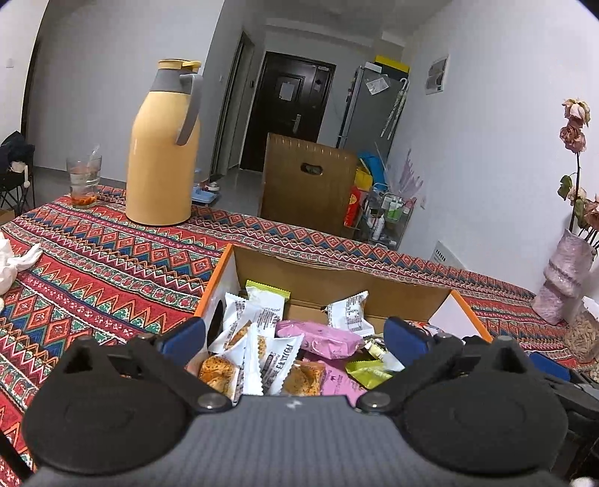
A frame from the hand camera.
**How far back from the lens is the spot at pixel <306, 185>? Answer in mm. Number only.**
1102

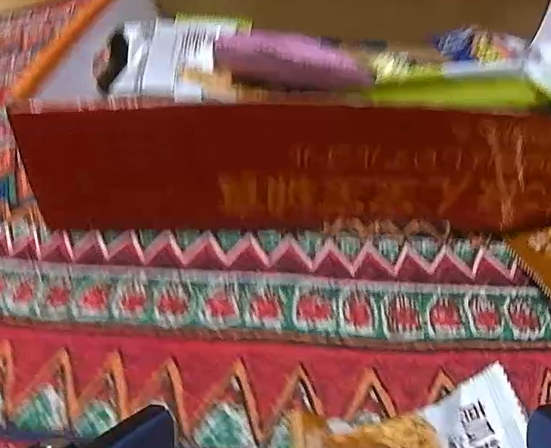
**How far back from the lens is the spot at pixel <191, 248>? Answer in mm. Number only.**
243

